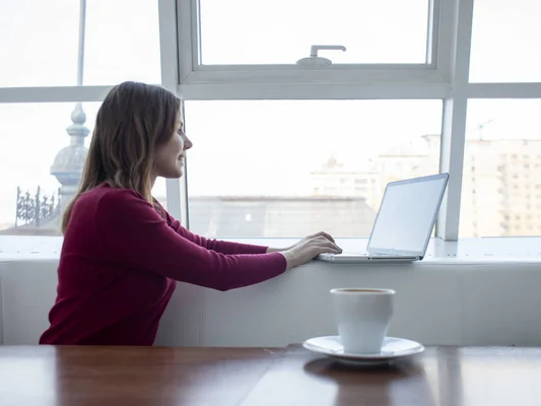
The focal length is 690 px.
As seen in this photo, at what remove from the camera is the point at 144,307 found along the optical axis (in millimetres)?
1709

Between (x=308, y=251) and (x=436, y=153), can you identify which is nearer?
(x=308, y=251)

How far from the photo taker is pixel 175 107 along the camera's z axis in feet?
6.18

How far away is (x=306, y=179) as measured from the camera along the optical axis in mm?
2654

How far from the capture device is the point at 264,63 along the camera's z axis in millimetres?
2557

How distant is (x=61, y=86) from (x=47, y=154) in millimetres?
283

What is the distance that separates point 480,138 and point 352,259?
96cm

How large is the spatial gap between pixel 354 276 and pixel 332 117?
881mm

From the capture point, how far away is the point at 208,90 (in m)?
2.54

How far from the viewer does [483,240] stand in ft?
8.51

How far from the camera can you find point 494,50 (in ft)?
8.26

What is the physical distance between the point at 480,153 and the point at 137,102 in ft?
4.51

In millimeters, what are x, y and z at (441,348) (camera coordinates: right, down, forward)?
(268, 229, 1089)

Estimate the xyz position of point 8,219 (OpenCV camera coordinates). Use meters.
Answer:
(-1.04, 0.07, 2.74)

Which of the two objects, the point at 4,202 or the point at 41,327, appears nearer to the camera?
the point at 41,327

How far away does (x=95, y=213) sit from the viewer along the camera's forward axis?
1622 millimetres

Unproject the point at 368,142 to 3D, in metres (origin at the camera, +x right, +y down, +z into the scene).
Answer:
(0.37, -0.23, 2.63)

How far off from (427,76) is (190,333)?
50.8 inches

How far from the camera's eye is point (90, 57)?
2.61m

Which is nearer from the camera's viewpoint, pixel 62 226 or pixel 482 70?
pixel 62 226

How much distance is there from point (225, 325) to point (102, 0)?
1.38 meters
